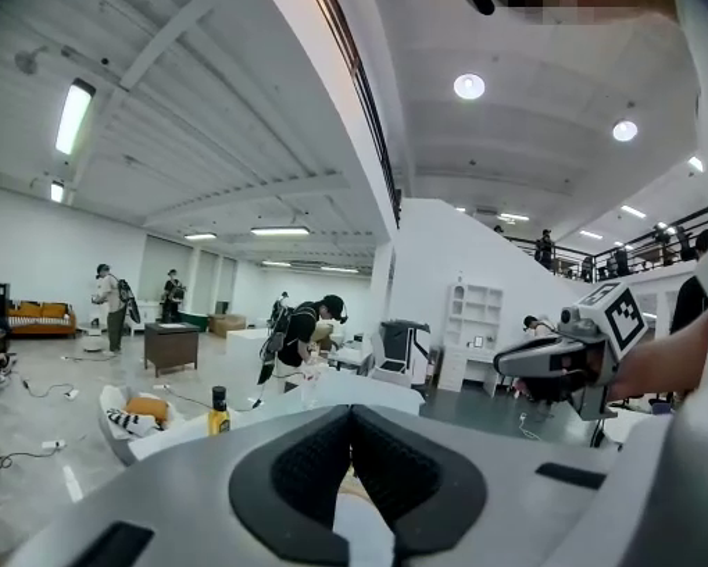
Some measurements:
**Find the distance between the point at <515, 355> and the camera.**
Looks like 20cm.

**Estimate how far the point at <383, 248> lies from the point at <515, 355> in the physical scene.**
361cm

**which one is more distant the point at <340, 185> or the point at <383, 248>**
Looks like the point at <383, 248>.

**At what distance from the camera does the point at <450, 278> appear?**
Maybe 399cm.

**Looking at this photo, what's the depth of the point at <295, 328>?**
Maybe 192cm.

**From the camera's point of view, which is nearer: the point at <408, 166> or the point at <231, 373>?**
The point at <231, 373> is the nearer one.

